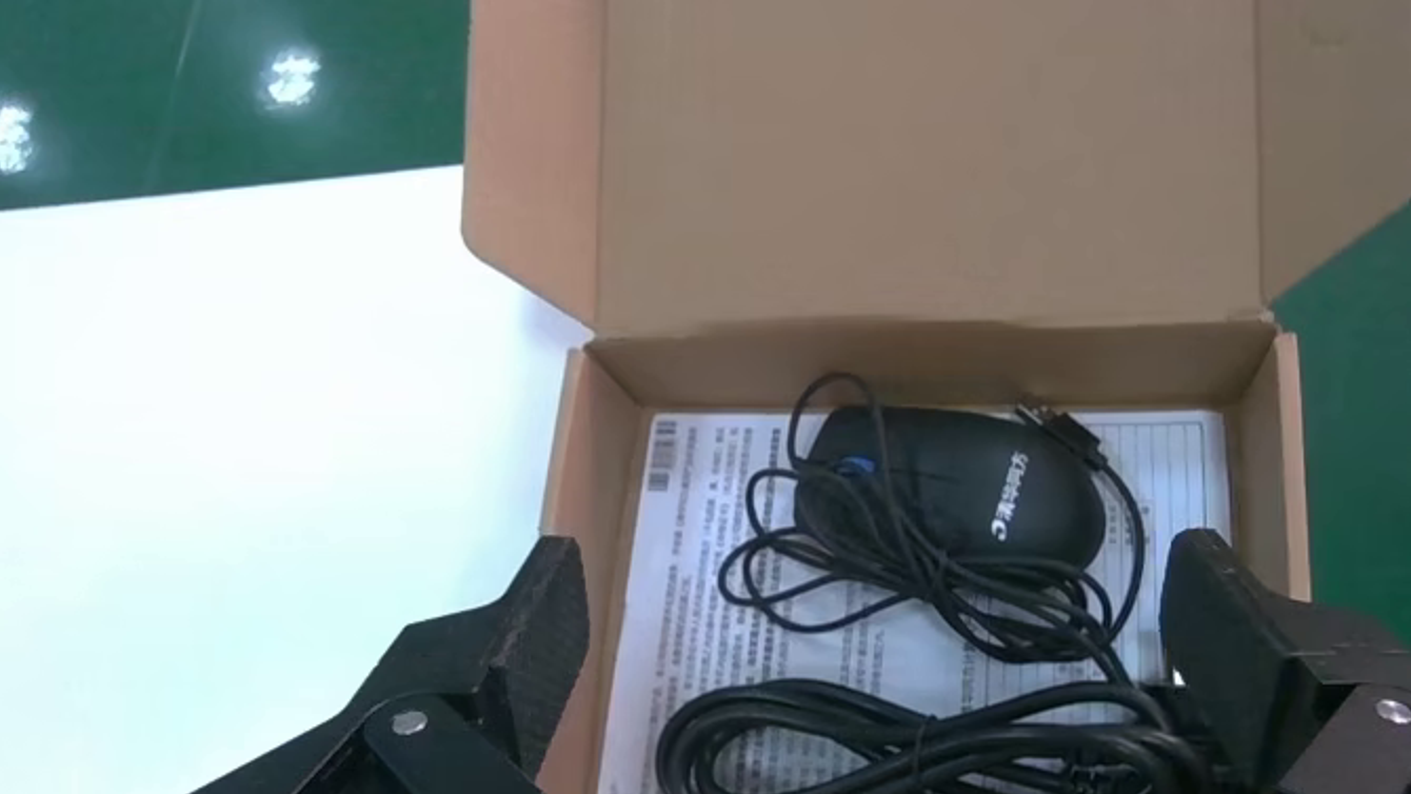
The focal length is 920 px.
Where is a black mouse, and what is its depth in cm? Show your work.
Position in the image: (948, 487)
Endpoints: (815, 465), (1101, 504)
Size in pixels = sqrt((1101 - 815)**2 + (504 - 465)**2) = 289 px
Physical size ~ 9.3 cm
Distance from the camera = focal length * physical size / size in pixels = 920 * 9.3 / 289 = 29.6 cm
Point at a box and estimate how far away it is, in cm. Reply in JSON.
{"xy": [936, 205], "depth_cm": 29.1}
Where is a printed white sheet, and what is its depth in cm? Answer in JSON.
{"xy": [693, 622], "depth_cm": 33.0}
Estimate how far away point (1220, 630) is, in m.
0.127
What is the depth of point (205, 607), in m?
0.402
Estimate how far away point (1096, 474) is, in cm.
30.6
